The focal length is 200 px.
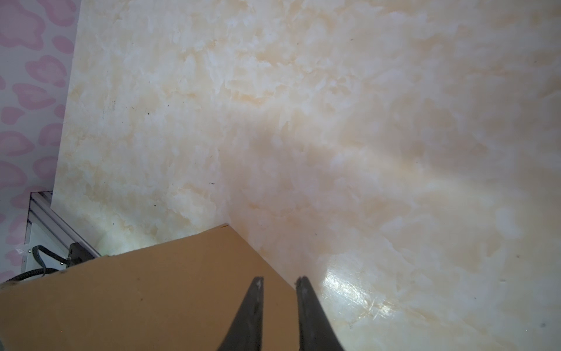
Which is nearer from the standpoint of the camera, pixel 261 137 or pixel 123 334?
pixel 123 334

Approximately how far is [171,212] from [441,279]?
359 millimetres

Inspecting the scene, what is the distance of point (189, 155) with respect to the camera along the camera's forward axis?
30.3 cm

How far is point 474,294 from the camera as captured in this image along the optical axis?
18.0cm

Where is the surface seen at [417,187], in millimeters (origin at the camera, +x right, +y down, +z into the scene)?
(137, 10, 194)

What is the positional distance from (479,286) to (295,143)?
21.8 cm

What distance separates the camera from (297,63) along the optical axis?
236mm

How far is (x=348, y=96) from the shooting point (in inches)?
8.48

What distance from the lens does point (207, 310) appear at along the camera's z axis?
6.17 inches

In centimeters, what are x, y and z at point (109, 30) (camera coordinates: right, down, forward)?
(-31.8, -25.6, 36.8)

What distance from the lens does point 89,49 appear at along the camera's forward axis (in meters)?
0.392

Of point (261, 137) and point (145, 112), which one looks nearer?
point (261, 137)

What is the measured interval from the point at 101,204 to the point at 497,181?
0.591 metres

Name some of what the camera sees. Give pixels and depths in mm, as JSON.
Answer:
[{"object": "cardboard", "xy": [136, 303], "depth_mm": 131}]

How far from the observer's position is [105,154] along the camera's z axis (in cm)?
38.2

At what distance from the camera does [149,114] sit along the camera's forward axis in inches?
13.14

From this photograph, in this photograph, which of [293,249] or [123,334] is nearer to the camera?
[123,334]

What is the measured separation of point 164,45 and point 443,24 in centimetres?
36.7
